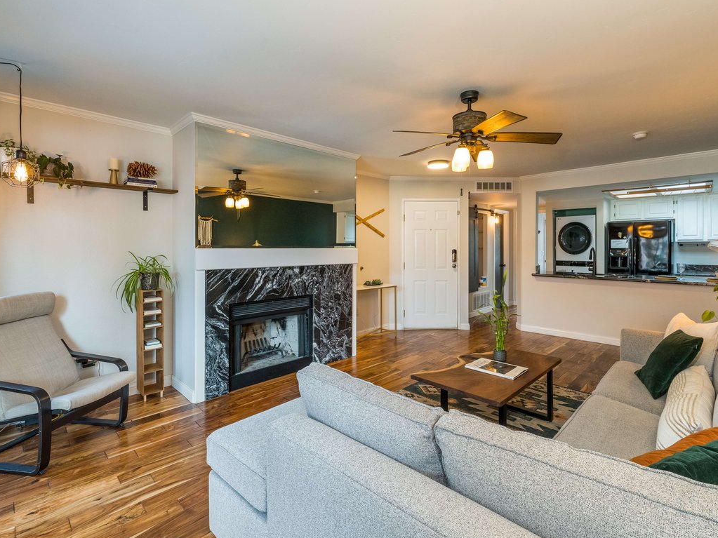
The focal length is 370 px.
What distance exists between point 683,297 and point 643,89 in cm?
318

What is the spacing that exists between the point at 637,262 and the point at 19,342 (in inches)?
303

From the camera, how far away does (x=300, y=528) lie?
1.15m

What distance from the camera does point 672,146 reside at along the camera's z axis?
13.4 ft

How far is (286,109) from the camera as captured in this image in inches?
123

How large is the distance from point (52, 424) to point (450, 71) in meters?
3.29

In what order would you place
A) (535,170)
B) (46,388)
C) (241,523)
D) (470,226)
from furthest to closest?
1. (470,226)
2. (535,170)
3. (46,388)
4. (241,523)

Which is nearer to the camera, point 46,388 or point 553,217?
point 46,388

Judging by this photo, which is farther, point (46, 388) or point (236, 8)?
point (46, 388)

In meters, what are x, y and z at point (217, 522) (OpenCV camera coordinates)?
(-0.60, 1.09, 1.62)

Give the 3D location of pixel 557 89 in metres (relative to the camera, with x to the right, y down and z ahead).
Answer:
(1.45, -1.31, 2.71)

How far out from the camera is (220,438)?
1641mm

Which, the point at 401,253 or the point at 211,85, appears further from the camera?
the point at 401,253

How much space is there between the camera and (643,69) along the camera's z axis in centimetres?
238

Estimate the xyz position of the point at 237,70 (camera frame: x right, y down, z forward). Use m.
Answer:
(-0.79, -1.30, 2.47)

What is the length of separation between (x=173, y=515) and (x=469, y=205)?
6.09 meters

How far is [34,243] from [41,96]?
112 cm

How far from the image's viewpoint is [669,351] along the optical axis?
7.36 feet

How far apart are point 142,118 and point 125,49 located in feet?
4.19

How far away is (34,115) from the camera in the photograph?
2996 mm

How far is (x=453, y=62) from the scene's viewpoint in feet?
7.63

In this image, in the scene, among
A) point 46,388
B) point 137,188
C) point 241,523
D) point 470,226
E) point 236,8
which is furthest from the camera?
point 470,226

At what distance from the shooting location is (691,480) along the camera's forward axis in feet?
2.41
